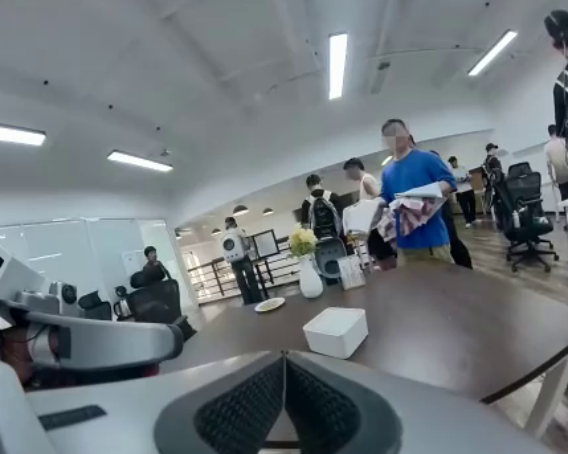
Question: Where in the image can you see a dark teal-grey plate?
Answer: not visible

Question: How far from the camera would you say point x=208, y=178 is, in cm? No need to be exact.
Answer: 429 centimetres

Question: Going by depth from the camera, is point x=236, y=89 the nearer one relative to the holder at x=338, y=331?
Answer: no

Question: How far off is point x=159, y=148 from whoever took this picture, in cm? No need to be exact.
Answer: 369 centimetres

